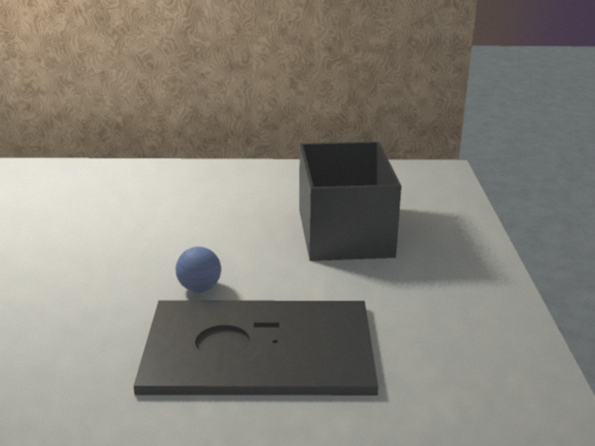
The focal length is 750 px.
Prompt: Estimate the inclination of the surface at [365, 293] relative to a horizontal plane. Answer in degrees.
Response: 0

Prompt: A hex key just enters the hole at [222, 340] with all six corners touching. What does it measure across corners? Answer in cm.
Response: 4.6

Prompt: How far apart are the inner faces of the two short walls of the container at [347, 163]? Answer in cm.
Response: 11.4

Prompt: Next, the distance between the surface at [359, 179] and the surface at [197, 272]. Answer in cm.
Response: 25.4

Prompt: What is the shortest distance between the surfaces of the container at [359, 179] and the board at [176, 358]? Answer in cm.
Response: 8.5

